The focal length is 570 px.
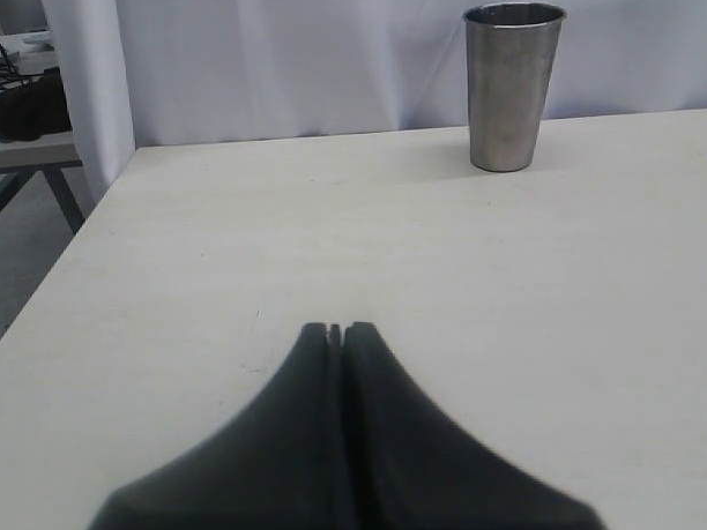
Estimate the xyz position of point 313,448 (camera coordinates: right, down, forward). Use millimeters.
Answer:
(-5, 22, 70)

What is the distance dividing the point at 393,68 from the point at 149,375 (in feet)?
1.420

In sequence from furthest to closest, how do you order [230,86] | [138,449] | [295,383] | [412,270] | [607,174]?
[230,86] > [607,174] > [412,270] > [138,449] > [295,383]

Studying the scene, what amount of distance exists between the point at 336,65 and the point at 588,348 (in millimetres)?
414

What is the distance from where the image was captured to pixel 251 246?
0.487m

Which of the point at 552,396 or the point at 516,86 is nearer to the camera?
the point at 552,396

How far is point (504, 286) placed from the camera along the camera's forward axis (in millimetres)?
420

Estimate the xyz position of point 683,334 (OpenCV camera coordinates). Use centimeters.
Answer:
(20.9, 4.4, 37.0)

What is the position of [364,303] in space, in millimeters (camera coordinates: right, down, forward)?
(8, 28, 416)

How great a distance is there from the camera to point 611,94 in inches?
25.80

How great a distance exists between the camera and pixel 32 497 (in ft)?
1.008

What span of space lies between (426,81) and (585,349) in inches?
15.41

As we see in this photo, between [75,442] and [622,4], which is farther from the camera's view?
[622,4]

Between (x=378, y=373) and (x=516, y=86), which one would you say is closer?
(x=378, y=373)

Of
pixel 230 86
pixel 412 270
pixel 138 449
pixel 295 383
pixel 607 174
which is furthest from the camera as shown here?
pixel 230 86

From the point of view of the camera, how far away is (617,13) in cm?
60.7

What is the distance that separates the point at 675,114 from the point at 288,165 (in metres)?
0.440

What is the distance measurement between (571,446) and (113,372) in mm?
282

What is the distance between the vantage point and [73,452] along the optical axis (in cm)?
32.9

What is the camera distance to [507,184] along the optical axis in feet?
1.788

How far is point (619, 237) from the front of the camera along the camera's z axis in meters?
0.460

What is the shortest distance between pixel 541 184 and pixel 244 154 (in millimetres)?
325

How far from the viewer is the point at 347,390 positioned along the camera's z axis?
0.332ft
